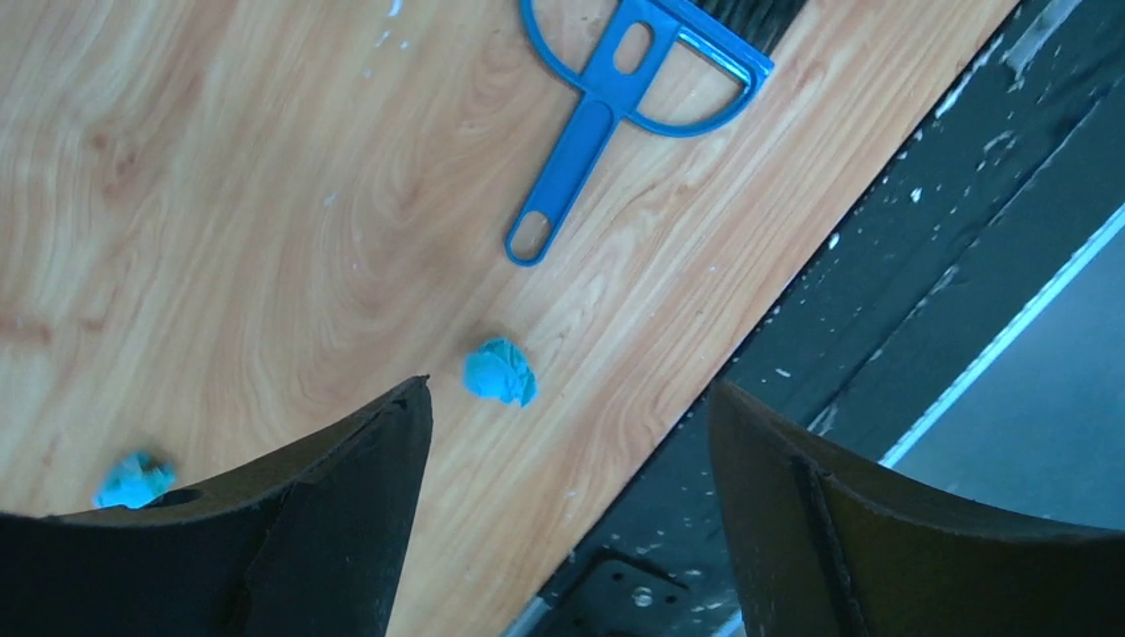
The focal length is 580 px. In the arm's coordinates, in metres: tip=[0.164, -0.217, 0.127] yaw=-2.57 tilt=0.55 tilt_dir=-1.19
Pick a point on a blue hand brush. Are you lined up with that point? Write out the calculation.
Blue hand brush: pixel (736, 36)
Where the gripper would land: (537, 271)
Error right in the image ≈ 0.080 m
Error up in the image ≈ 0.099 m
Image right, in the arm's axes = (cos(yaw), sin(yaw)) = (cos(-2.57), sin(-2.57)) = (-0.841, -0.541)
Image up, in the arm's axes = (-sin(yaw), cos(yaw)) = (0.541, -0.841)
Move = error right · image right + error up · image up = 0.080 · (-0.841, -0.541) + 0.099 · (0.541, -0.841) = (-0.014, -0.127) m
New position = tip + move = (0.164, -0.217) + (-0.014, -0.127) = (0.150, -0.344) m
Distance to move = √((-0.014)² + (-0.127)²) = 0.128 m
Lined up (within 0.02 m)? 0.128 ≥ 0.02, so no
